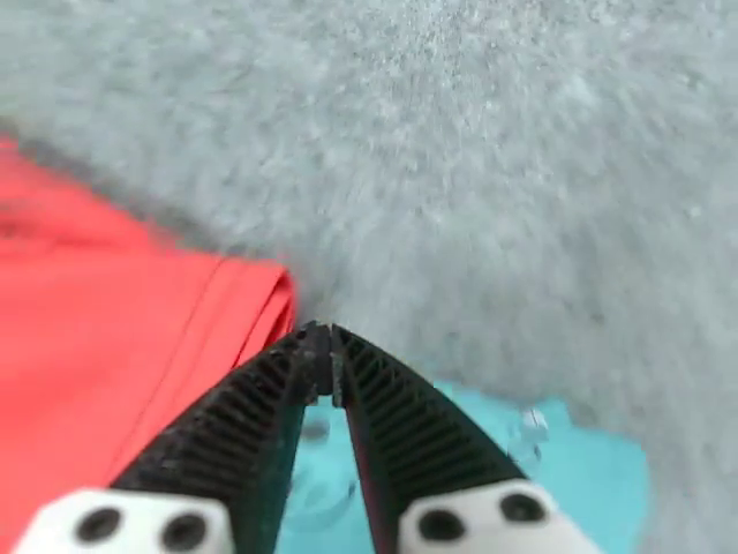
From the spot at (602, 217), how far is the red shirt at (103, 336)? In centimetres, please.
18.6 cm.

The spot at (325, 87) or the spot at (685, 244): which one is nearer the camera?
The spot at (325, 87).

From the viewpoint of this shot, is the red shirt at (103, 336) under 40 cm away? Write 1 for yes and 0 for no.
1

